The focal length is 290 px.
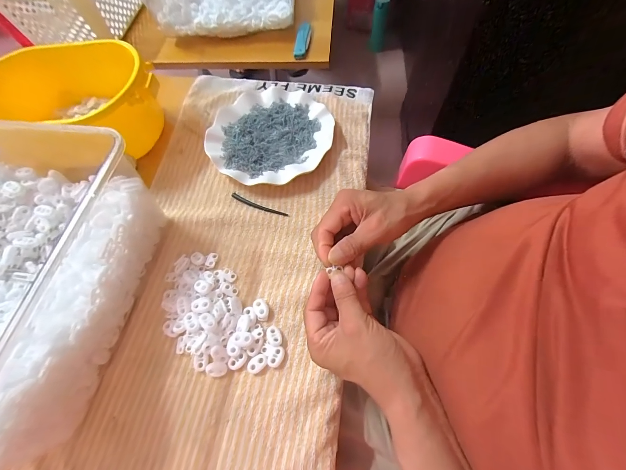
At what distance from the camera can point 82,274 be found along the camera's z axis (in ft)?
0.942

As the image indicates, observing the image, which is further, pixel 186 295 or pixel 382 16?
pixel 382 16

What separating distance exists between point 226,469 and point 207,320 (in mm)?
140

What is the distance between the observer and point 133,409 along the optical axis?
0.296m

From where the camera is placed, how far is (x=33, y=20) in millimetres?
547

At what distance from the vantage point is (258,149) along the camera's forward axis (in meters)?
0.420

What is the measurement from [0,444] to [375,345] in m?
0.285

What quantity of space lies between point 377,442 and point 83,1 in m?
0.805

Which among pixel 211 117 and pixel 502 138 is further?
pixel 211 117

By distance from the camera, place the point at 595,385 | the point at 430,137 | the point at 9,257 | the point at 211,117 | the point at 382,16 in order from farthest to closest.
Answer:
the point at 382,16, the point at 211,117, the point at 430,137, the point at 9,257, the point at 595,385

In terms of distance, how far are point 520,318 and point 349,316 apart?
0.445ft

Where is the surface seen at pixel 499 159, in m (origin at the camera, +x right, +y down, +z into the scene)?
(0.211, -0.086, 0.324)

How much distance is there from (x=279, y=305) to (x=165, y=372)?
14.0cm

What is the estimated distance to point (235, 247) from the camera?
37.5cm

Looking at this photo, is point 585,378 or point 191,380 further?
point 191,380

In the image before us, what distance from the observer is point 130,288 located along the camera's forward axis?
32.0 cm

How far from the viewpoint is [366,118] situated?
17.91 inches

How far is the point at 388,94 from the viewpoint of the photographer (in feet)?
4.837

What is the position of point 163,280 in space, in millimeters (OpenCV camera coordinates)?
(-186, 57, 356)

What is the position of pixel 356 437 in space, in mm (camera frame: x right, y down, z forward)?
(49, 228, 322)

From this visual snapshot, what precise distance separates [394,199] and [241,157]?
0.758ft

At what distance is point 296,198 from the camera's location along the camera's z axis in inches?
15.59

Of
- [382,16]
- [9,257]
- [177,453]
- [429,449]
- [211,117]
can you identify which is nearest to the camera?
[429,449]
